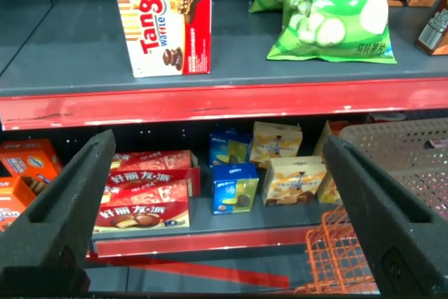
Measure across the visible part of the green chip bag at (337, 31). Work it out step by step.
Actual size ~ 13.2 cm
Edges: (282, 31), (388, 31)
Size in pixels = 388 - 282 = 106 px
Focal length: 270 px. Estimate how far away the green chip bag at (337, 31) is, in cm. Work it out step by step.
Distance from the camera = focal length * actual size / size in pixels = 270 * 13.2 / 106 = 33.6 cm
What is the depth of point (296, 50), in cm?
33.2
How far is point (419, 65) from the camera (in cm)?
33.7
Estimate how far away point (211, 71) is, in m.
0.322
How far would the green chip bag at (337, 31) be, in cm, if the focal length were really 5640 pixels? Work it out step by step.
Distance from the camera = focal length * actual size / size in pixels = 5640 * 13.2 / 106 = 702.3 cm
